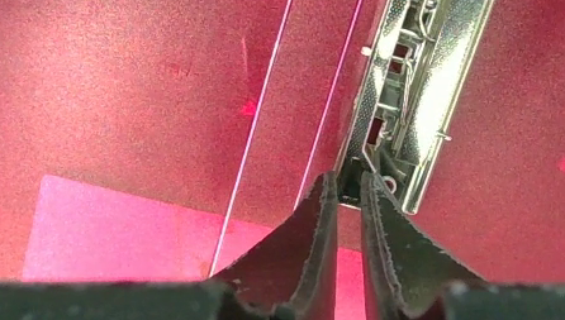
Q: Roughly how far is point (82, 266) from point (98, 128) in the actual scene (cm)?
A: 4.4cm
Q: So how far away from us is point (451, 158) in this picture (cm)?
A: 15.9cm
Q: What's the depth to point (499, 81) (cm)?
A: 15.1cm
Q: Report the point-to-point distance between point (563, 232) and point (133, 42). (in cm)
A: 14.0cm
Q: Are the camera and point (82, 266) separated by more than 23cm?
A: no
Q: Measure how far point (31, 25) and point (451, 158) are from each other. (in cm)
A: 12.3cm
Q: Need depth of point (133, 42) from the camera. (in cm)
A: 15.4cm
Q: What's the camera depth reading for point (98, 128) (cm)?
A: 16.2cm
